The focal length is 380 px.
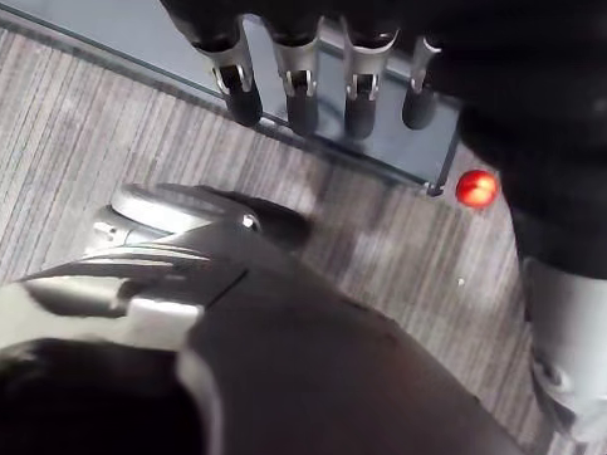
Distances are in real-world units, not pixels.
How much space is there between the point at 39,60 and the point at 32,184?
0.157 m

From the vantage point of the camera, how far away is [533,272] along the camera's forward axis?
0.282 ft

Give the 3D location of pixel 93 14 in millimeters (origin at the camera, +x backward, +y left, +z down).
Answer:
(-398, 204, -210)

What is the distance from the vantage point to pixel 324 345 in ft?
0.396

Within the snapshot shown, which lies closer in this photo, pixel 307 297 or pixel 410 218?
pixel 307 297

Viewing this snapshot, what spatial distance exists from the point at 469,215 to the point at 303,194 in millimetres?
246

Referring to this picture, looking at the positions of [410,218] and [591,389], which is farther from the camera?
[410,218]

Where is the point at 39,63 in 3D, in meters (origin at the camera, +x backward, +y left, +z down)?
(-0.521, 0.332, -0.209)

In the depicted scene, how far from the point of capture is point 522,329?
1.799 feet

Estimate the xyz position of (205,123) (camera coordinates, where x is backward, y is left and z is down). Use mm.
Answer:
(-528, 129, -139)

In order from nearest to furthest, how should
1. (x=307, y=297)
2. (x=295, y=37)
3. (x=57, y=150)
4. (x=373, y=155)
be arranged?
(x=295, y=37) < (x=307, y=297) < (x=373, y=155) < (x=57, y=150)

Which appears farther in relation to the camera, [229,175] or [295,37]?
[229,175]

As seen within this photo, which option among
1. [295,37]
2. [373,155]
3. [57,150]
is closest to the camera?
[295,37]

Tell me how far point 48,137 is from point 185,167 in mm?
170

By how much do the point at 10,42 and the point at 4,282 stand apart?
0.994 ft

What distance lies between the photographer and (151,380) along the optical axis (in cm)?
9.9

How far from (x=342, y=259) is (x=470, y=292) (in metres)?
0.199

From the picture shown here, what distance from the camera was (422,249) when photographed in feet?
1.776

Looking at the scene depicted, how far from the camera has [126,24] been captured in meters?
0.402

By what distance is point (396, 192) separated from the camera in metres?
0.536

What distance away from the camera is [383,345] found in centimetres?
13.0

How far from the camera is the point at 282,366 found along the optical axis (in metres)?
0.106

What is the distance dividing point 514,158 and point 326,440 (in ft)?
0.234
